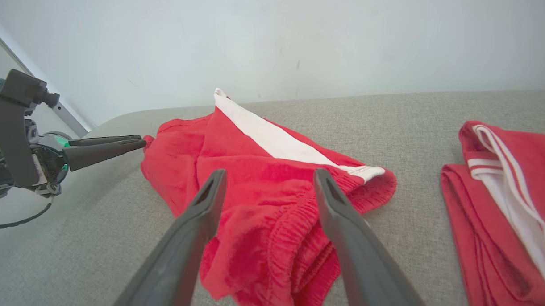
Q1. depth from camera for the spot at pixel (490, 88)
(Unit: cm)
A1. 35.9cm

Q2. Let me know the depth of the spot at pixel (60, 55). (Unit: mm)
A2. 734mm

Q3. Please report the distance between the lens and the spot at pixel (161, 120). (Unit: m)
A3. 0.400m

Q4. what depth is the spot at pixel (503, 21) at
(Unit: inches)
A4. 11.7in

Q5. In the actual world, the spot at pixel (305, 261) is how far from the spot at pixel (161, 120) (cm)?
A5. 37.5cm

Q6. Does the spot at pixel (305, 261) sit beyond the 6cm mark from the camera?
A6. yes

